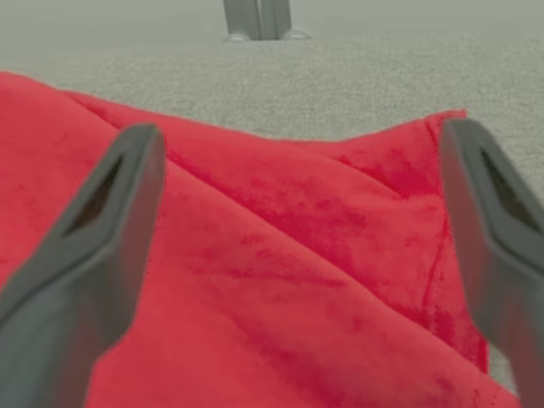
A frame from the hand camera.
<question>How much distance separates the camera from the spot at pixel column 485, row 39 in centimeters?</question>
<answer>The spot at pixel column 485, row 39 sits about 42.8 cm away.</answer>
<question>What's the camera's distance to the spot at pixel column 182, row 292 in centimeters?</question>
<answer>That's 26.0 cm.</answer>
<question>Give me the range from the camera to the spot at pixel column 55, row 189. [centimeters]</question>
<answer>Looks like 30.3 cm.</answer>
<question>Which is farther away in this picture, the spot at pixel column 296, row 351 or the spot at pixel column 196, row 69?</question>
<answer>Looks like the spot at pixel column 196, row 69.</answer>
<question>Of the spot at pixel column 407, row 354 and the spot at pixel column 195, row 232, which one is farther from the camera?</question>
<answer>Looks like the spot at pixel column 195, row 232.</answer>
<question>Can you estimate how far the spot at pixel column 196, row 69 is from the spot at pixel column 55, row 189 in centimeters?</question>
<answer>Roughly 15.4 cm.</answer>
